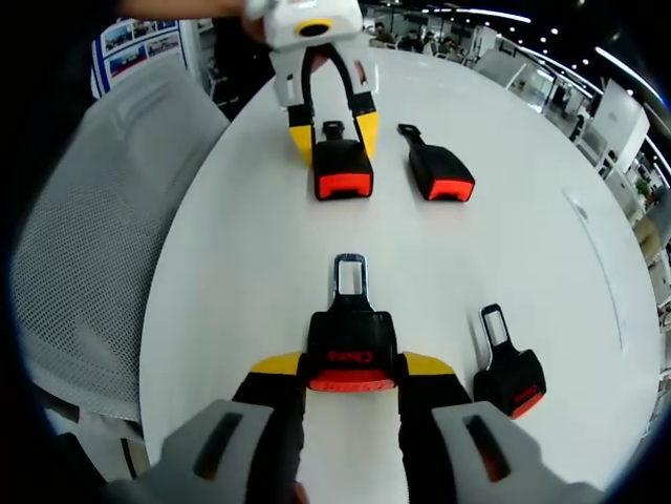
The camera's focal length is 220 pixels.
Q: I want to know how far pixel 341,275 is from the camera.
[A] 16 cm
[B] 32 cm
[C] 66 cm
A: A
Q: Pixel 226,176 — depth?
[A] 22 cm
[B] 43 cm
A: A
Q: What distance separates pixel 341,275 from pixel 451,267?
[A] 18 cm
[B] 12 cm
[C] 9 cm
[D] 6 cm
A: C
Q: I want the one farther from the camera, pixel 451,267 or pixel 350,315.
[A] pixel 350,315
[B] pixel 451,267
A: B
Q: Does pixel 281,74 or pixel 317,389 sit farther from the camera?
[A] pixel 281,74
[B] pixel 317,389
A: A
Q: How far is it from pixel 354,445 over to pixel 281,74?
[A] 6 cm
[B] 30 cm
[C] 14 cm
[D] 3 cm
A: B
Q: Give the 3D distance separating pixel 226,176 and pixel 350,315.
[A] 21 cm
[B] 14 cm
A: A
